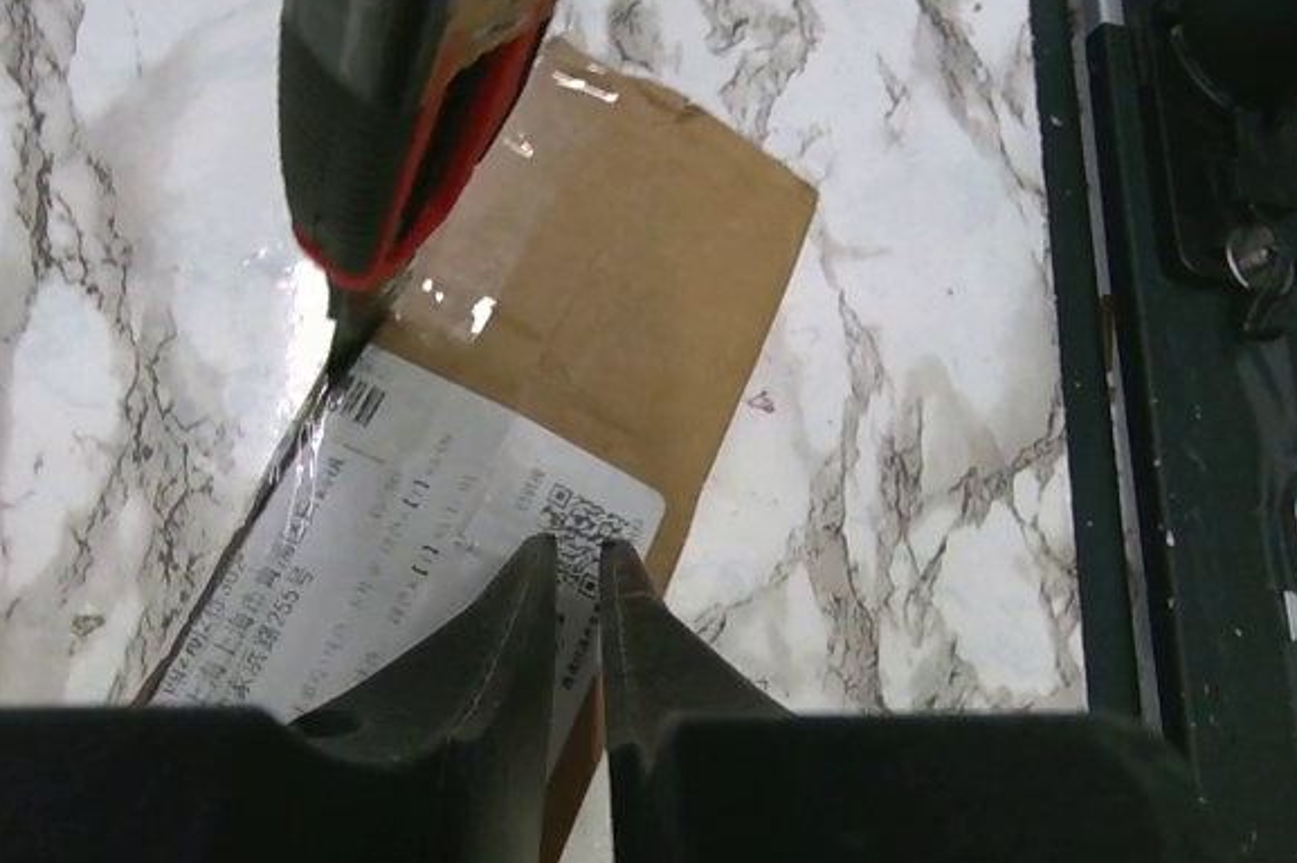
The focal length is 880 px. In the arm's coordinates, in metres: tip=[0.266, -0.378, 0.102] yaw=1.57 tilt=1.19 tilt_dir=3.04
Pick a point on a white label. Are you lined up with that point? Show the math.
White label: pixel (412, 493)
Where the gripper would land if lowered straight down: (569, 567)
Error right in the picture ~ -0.028 m
Error up in the picture ~ 0.012 m
Picture right, in the arm's axes = (cos(yaw), sin(yaw)) = (cos(1.57), sin(1.57)) = (0.001, 1.000)
Picture up, in the arm's axes = (-sin(yaw), cos(yaw)) = (-1.000, 0.001)
Move = error right * picture right + error up * picture up = -0.028 * (0.001, 1.000) + 0.012 * (-1.000, 0.001) = (-0.012, -0.028) m
Target = tip + move = (0.266, -0.378) + (-0.012, -0.028) = (0.254, -0.406) m
Distance to move = sqrt((-0.012)**2 + (-0.028)**2) = 0.030 m
Lined up (within 0.02 m)? 0.030 >= 0.02, so no
